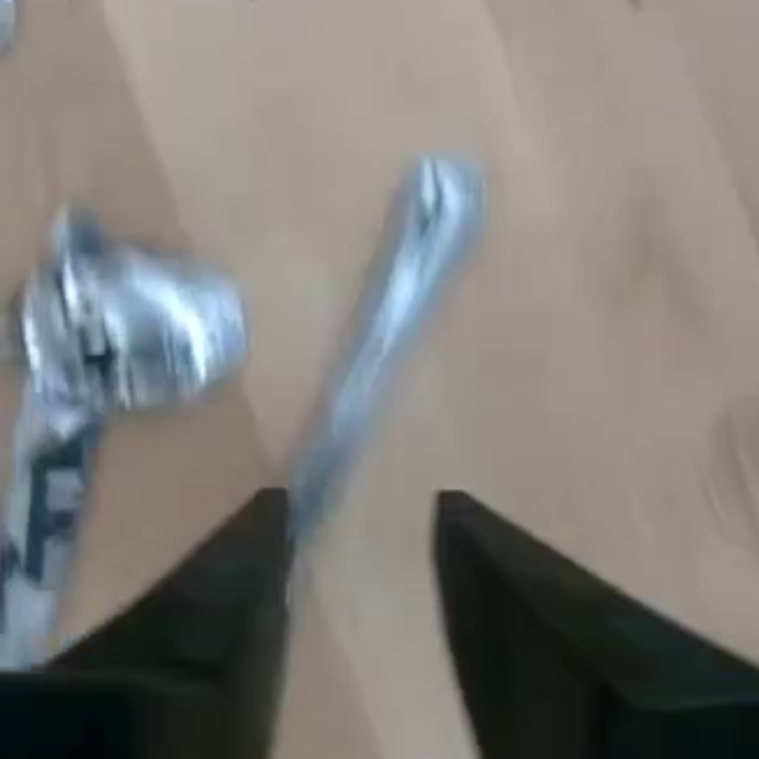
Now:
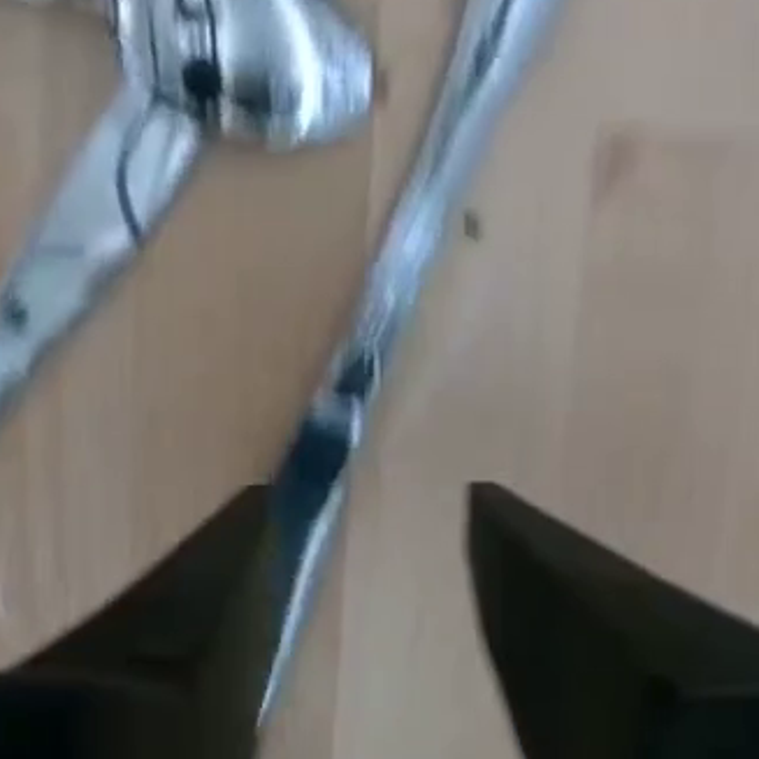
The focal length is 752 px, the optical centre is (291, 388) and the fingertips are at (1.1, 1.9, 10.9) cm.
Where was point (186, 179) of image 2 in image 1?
[104, 444]
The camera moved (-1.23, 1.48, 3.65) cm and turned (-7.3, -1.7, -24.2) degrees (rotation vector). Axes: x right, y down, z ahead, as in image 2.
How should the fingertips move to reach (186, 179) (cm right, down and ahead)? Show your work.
In image 1: (104, 444)
Lens distortion: small
With the camera's turn undone = (104, 444) rotated by (7.3, 1.7, 24.2) degrees = (139, 274)
Parallax in y = 274 − 179 = 95 px
Pixels from centre = 274 − 388 = -114 px
Depth = (focal length × move down − pixels from centre × move ahead) ÷ parallax = (752 × 1.48 − (-114) × 3.65) ÷ 95 = (1112.96 − (-416.1)) ÷ 95 = 1529.06 ÷ 95 = 16.1 cm
Right of the camera = (x − centre x) × depth ÷ focal length = (186 − 291) × 16.1 ÷ 752 = -2.2 cm
Down from the camera = (y − centre y) × depth ÷ focal length = (179 − 388) × 16.1 ÷ 752 = -4.5 cm
Offset = (right, down, depth) − fingertips = (-2.2, -4.5, 16.1) − (1.1, 1.9, 10.9) = (-3.3, -6.4, 5.2) cm
Between the fingers? no
